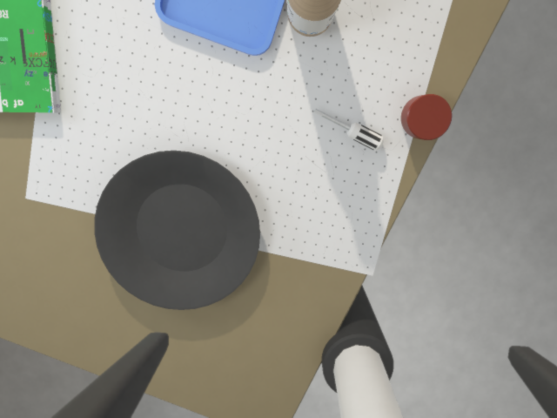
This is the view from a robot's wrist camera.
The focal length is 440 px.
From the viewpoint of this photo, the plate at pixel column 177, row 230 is 20.9 in away.
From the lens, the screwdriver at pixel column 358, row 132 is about 19.2 in away.
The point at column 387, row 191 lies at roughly 20.4 in from the camera.
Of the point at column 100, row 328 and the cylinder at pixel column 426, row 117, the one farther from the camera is the point at column 100, row 328.
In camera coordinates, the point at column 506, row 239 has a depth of 46.3 in.
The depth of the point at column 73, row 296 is 21.9 in.
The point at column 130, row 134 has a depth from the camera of 20.2 in.
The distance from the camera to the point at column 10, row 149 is 20.5 in.
